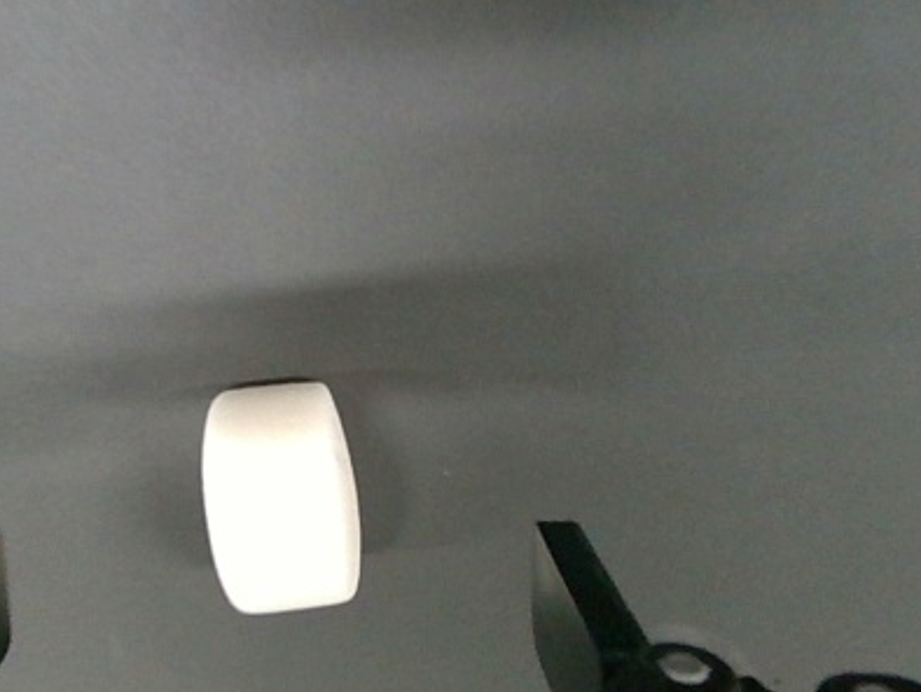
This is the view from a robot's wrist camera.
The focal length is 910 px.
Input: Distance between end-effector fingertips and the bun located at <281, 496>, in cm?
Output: 5.7 centimeters
